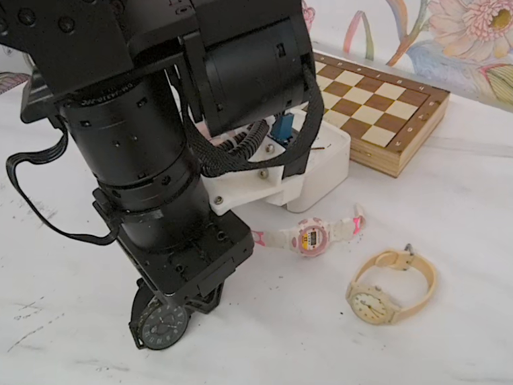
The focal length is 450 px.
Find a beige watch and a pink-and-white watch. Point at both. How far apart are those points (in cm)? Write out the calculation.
Beige watch: at (373, 303), depth: about 34.3 cm
Pink-and-white watch: at (310, 236), depth: about 38.7 cm
Gap in the image plane: about 6.2 cm
Depth gap = 38.7 - 34.3 = 4.4 cm
Total distance = sqrt(gap in the image plane^2 + depth gap^2) = sqrt(6.2^2 + 4.4^2) = 7.6 cm
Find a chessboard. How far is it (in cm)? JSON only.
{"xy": [382, 107], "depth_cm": 48.7}
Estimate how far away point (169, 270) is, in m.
0.263
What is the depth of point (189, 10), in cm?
18.5
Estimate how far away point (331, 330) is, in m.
0.348
